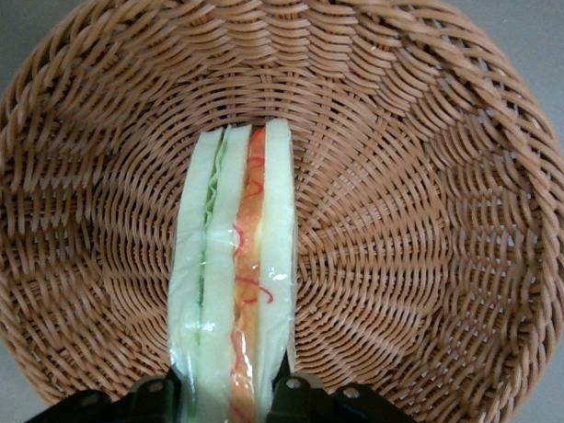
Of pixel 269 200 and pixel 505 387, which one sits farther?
pixel 505 387

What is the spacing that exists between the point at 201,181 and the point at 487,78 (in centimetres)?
12.4

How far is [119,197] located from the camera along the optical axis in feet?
0.69

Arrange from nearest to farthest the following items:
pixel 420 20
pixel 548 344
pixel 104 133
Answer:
pixel 420 20, pixel 548 344, pixel 104 133

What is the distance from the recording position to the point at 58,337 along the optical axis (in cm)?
20.8

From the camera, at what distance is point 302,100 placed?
0.19 metres

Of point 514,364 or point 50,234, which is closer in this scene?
point 514,364

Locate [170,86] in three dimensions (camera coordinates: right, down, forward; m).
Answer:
(-0.058, -0.065, 0.188)

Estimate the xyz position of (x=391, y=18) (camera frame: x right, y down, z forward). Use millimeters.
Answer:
(43, -75, 139)

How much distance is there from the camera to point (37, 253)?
7.76 inches

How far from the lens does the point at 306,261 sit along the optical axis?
20.9cm

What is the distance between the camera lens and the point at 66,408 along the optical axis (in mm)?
101

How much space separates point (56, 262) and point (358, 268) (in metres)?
0.17

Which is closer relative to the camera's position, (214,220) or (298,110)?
(214,220)

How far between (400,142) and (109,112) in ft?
0.50

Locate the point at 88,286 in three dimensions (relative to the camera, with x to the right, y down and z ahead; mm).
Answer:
(-122, 48, 224)

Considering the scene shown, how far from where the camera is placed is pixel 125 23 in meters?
0.15

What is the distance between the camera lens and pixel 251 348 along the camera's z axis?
0.13 metres

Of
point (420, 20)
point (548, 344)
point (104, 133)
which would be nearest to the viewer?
point (420, 20)

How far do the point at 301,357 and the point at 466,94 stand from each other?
17.7 centimetres

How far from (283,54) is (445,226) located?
128 mm

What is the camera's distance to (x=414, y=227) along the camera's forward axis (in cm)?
20.1

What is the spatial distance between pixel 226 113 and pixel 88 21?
0.07 metres
